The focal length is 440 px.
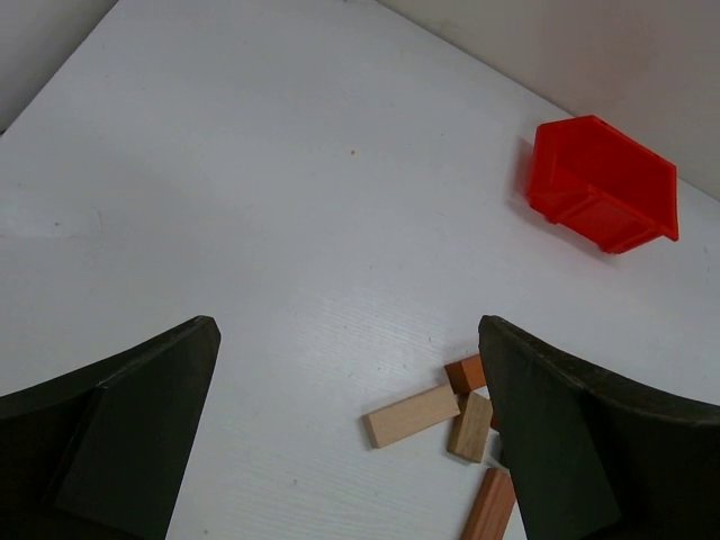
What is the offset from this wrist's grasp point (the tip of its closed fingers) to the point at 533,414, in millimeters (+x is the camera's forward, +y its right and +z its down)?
(-46, 46, 16)

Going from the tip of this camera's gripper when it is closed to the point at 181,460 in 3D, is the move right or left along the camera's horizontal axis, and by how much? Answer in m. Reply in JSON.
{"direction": "left", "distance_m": 0.045}

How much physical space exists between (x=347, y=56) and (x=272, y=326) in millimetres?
347

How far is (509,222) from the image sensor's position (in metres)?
0.534

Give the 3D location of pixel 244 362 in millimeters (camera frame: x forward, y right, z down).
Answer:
(370, -100, 73)

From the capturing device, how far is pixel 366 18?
56.6cm

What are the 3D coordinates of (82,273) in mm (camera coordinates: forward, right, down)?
(348, -224, -2)

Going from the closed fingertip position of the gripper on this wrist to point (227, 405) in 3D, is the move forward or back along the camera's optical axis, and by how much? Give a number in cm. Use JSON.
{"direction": "forward", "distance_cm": 20.5}

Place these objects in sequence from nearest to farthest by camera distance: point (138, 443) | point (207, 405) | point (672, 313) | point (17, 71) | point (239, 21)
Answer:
1. point (138, 443)
2. point (207, 405)
3. point (17, 71)
4. point (239, 21)
5. point (672, 313)

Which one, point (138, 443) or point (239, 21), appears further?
point (239, 21)

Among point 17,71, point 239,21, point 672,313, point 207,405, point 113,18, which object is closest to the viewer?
point 207,405

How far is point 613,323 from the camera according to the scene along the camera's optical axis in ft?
1.769

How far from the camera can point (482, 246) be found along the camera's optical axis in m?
0.506

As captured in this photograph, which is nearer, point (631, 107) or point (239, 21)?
point (239, 21)

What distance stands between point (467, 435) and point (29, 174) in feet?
1.443

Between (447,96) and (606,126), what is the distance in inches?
7.88

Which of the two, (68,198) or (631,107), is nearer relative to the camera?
(68,198)

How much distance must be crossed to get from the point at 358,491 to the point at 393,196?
295mm

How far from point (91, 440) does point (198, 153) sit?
0.383m

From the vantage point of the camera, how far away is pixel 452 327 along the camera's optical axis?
45.5 centimetres

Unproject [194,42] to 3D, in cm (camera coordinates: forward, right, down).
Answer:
(46.1, -17.9, -24.8)

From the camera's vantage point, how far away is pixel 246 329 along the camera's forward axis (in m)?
0.380

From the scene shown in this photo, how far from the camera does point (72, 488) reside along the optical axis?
7.8cm

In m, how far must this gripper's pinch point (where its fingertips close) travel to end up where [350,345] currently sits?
0.264

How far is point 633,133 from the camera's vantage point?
65.3cm

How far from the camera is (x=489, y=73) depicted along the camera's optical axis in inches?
24.26

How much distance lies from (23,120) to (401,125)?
0.372m
